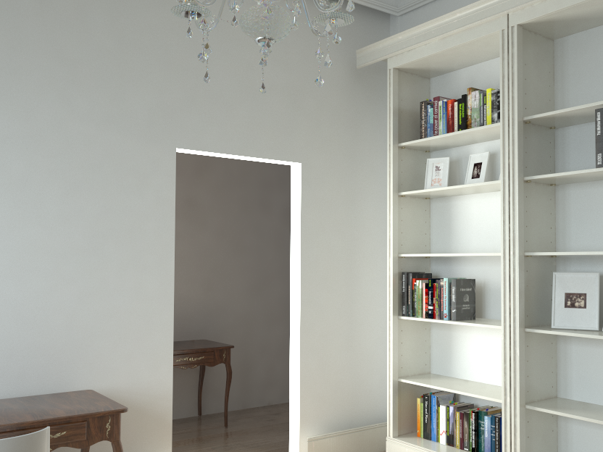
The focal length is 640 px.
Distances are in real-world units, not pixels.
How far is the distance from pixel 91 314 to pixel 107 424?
77 centimetres

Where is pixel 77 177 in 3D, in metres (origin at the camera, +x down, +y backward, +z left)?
(-0.26, -3.47, 1.20)

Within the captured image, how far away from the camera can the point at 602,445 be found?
133 inches

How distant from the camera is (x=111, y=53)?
361 centimetres

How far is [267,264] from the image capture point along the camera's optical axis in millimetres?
6055

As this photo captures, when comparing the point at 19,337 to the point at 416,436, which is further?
the point at 416,436

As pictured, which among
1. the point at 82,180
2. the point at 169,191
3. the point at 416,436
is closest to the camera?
the point at 82,180

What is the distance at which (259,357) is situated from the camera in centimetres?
595

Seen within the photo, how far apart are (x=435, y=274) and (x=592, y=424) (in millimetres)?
1379

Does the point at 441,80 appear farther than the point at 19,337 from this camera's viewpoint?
Yes

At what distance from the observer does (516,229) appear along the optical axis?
3.43 meters

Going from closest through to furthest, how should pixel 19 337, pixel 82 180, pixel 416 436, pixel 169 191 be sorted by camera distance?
pixel 19 337, pixel 82 180, pixel 169 191, pixel 416 436

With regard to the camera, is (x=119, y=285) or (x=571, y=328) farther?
(x=119, y=285)

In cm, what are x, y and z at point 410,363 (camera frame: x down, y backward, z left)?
(92, -429, -73)

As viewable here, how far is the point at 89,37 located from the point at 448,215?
248 centimetres

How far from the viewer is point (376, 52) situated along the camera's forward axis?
4367 millimetres

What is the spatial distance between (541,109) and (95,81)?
2.49 meters

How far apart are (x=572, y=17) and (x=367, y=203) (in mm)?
1840

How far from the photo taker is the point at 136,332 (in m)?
3.62

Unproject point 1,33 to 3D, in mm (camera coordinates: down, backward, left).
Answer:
(-968, -3288, 1512)

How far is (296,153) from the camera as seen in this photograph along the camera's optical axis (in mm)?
4313

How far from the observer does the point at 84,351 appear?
345cm

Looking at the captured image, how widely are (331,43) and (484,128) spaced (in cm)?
138
